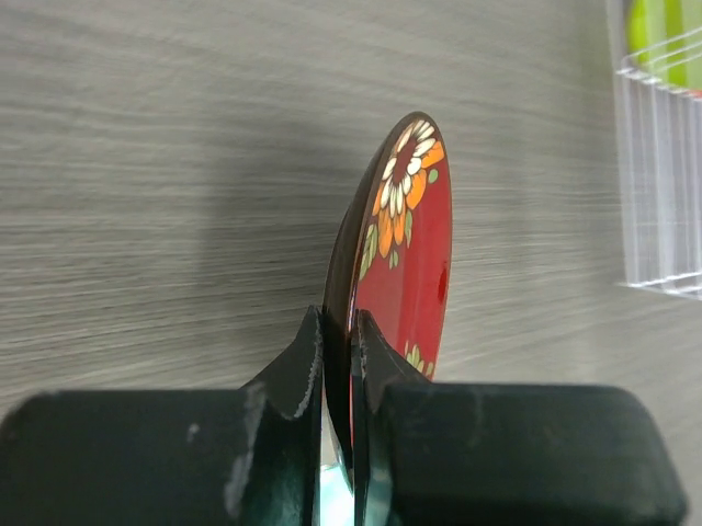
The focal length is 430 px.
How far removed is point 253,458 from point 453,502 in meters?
0.016

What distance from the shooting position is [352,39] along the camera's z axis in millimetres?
256

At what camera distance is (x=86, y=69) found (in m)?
0.182

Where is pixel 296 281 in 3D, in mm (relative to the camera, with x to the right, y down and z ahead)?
(-30, 8, 230)

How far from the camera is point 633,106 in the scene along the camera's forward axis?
435mm

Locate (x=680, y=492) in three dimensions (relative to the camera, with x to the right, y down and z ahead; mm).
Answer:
(24, 16, 31)

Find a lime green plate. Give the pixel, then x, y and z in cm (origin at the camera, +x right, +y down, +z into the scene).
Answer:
(666, 33), at (32.6, -24.1, 44.2)

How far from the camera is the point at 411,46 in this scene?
28.0 centimetres

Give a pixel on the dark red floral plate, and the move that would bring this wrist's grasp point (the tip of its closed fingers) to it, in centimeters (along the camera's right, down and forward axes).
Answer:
(408,247), offset (3.1, -2.7, 6.1)

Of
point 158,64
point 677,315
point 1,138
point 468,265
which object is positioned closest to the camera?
point 1,138

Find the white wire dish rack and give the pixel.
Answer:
(658, 186)

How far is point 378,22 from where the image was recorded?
0.874 ft

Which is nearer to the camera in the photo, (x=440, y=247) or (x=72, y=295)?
(x=72, y=295)

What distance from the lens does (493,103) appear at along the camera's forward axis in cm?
32.0

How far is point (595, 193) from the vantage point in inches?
15.33

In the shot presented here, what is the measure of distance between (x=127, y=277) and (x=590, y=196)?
377 mm

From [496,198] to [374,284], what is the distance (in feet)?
0.591

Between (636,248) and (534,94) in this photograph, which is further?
(636,248)

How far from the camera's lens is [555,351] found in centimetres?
34.9

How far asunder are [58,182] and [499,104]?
0.949 ft
